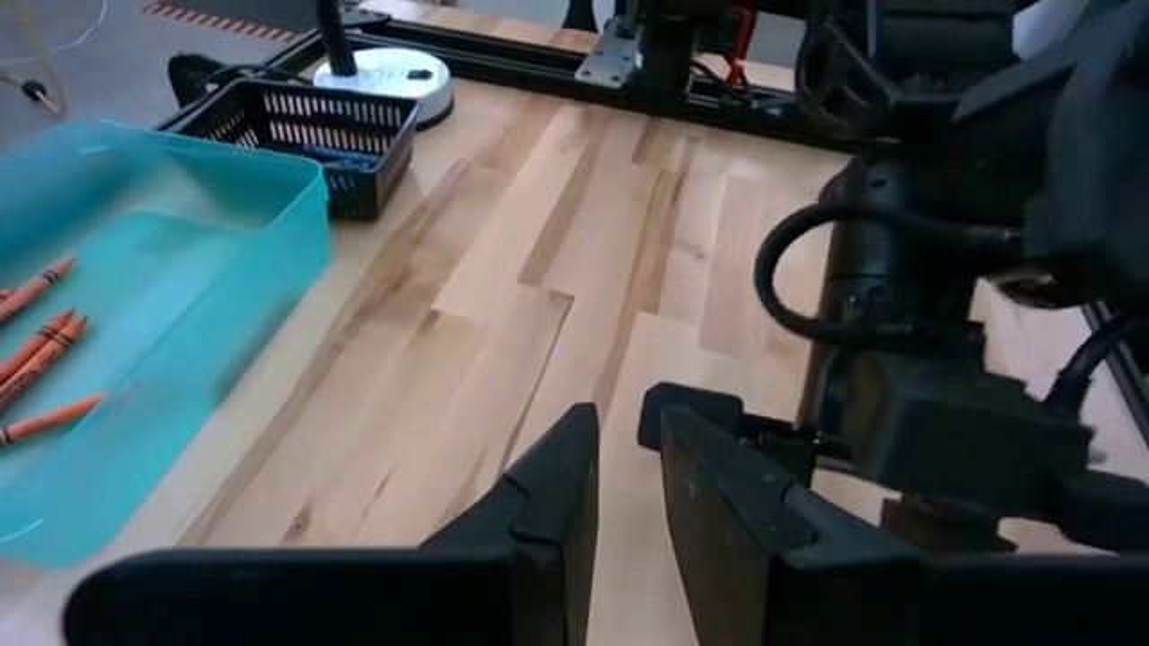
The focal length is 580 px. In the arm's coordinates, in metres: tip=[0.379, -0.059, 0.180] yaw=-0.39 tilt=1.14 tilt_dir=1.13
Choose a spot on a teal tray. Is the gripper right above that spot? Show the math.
Teal tray: pixel (185, 216)
Spot straight below the gripper: below the picture
Error right in the picture ≈ -0.282 m
Error up in the picture ≈ 0.293 m
Picture right, in the arm's axes = (cos(yaw), sin(yaw)) = (cos(-0.39), sin(-0.39)) = (0.925, -0.380)
Picture up, in the arm's axes = (-sin(yaw), cos(yaw)) = (0.380, 0.925)
Move = error right × picture right + error up × picture up = -0.282 × (0.925, -0.380) + 0.293 × (0.380, 0.925) = (-0.150, 0.378) m
New position = tip + move = (0.379, -0.059) + (-0.150, 0.378) = (0.229, 0.319) m
Length of the move = √((-0.150)² + 0.378²) = 0.407 m
Lined up (within 0.02 m)? 0.407 ≥ 0.02, so no
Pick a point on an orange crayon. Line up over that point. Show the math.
Orange crayon: pixel (22, 429)
Spot straight below the gripper: below the picture
Error right in the picture ≈ -0.276 m
Error up in the picture ≈ 0.107 m
Picture right, in the arm's axes = (cos(yaw), sin(yaw)) = (cos(-0.39), sin(-0.39)) = (0.925, -0.380)
Picture up, in the arm's axes = (-sin(yaw), cos(yaw)) = (0.380, 0.925)
Move = error right × picture right + error up × picture up = -0.276 × (0.925, -0.380) + 0.107 × (0.380, 0.925) = (-0.215, 0.204) m
New position = tip + move = (0.379, -0.059) + (-0.215, 0.204) = (0.164, 0.145) m
Length of the move = √((-0.215)² + 0.204²) = 0.296 m
Lined up before moving (within 0.02 m)? 0.296 ≥ 0.02, so no
